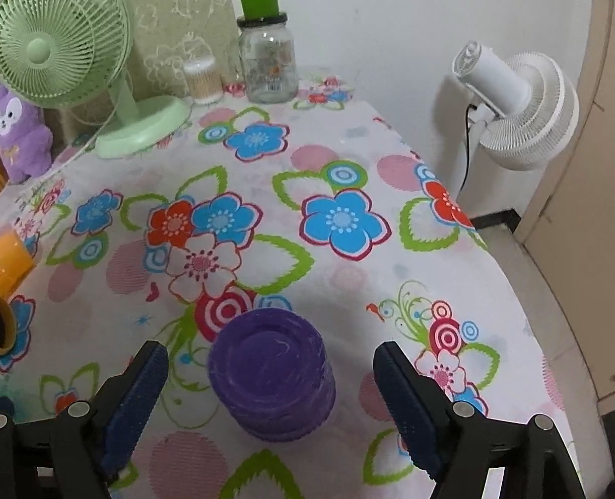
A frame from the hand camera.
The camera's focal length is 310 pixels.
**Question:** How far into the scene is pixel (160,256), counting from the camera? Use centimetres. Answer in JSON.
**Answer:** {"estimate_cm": 26.5}

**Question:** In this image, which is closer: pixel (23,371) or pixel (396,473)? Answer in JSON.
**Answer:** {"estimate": "pixel (396,473)"}

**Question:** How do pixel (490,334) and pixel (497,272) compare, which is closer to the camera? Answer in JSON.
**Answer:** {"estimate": "pixel (490,334)"}

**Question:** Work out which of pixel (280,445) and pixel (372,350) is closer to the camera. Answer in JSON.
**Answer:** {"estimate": "pixel (280,445)"}

